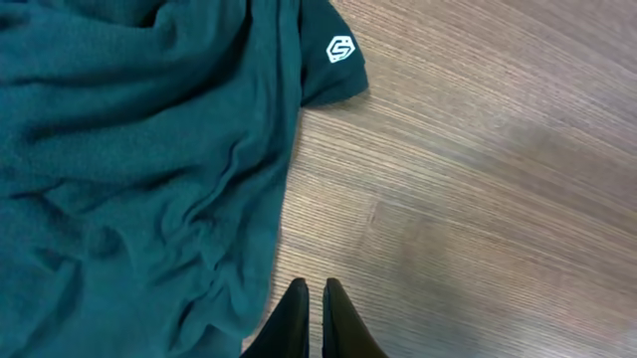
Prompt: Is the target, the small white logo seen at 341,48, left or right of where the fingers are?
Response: Pretty sure it's right.

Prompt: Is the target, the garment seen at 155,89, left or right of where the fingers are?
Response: Pretty sure it's left.

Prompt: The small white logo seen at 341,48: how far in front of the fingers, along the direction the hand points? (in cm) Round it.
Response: 15 centimeters from the fingertips.

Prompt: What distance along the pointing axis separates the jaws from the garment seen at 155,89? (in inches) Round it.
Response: Roughly 3 inches ahead of the tips.

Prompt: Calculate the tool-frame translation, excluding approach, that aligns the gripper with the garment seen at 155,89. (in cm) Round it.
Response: It's 7 centimeters to the left and 5 centimeters up in the gripper's frame.

